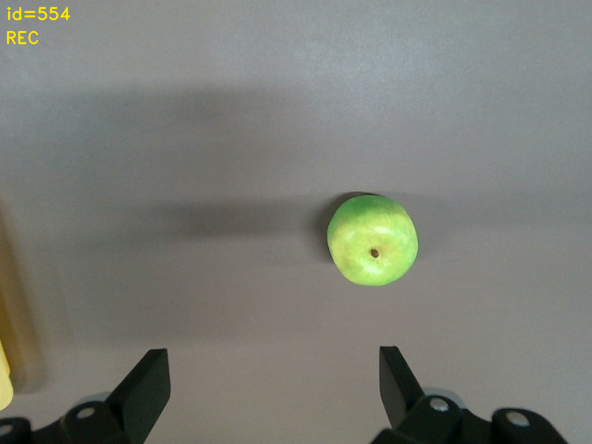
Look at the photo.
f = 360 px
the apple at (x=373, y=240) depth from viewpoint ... 0.302 meters.
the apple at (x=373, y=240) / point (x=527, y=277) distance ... 0.216 meters.
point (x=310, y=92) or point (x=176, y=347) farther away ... Point (x=176, y=347).
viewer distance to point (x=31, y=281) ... 0.378 meters.
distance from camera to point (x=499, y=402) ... 0.460 meters.
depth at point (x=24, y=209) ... 0.349 meters.
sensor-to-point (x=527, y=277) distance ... 0.393 meters.
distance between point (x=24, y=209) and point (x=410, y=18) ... 0.400 meters.
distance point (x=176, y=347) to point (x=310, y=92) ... 0.317 meters.
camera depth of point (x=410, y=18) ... 0.298 meters.
